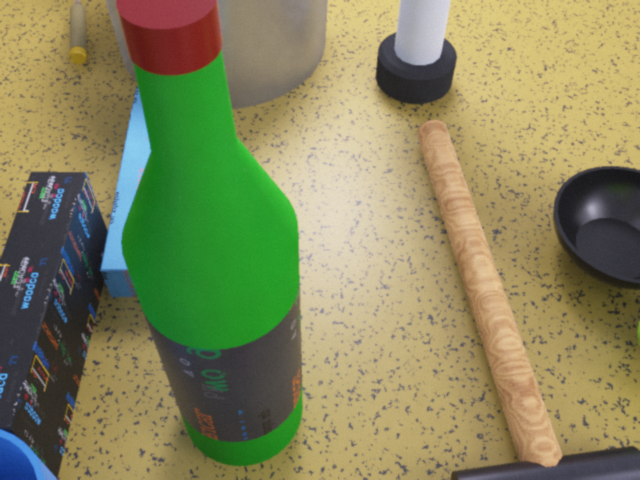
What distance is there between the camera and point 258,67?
590 mm

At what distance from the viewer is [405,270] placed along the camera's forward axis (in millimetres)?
518

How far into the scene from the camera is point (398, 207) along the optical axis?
554mm

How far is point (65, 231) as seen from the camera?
0.433 meters

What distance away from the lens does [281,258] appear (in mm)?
289

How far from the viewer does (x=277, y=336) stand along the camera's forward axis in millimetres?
325

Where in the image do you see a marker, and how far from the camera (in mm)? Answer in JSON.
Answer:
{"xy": [78, 34], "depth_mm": 656}

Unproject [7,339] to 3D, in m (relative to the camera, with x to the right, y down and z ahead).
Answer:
(-0.172, 0.055, 0.388)

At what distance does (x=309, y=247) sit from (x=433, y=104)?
0.629 feet

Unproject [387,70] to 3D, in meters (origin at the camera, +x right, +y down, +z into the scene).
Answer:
(0.058, -0.146, 0.606)

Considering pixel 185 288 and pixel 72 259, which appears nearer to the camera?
pixel 185 288

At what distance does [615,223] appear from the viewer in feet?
1.775

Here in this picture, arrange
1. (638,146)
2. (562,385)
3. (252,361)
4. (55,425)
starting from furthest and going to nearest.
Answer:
(638,146), (562,385), (55,425), (252,361)

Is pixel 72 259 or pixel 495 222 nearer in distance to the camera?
pixel 72 259

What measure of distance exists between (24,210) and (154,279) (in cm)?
20.5

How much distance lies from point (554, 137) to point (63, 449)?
45.1 cm

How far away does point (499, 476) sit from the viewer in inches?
15.80

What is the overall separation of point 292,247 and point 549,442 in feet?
0.728
